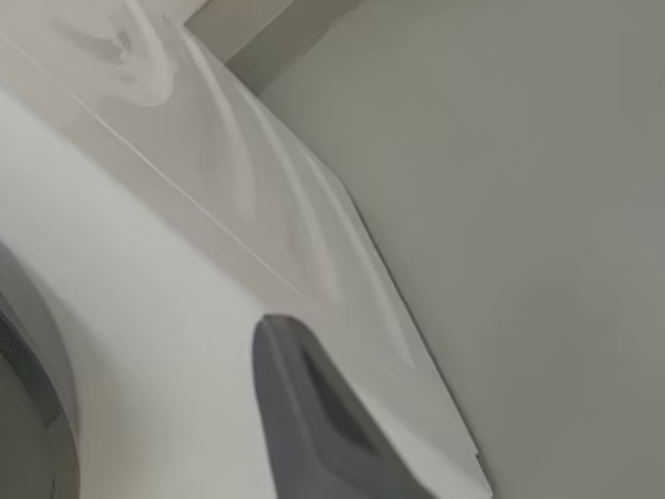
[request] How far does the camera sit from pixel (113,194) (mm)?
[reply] 395 mm
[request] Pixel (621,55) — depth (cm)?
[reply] 83.9 cm
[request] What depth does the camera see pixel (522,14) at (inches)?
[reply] 38.2 in
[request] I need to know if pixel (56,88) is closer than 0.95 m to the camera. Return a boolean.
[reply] true
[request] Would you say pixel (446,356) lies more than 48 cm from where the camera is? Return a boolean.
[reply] true
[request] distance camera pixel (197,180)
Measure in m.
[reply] 0.504 m
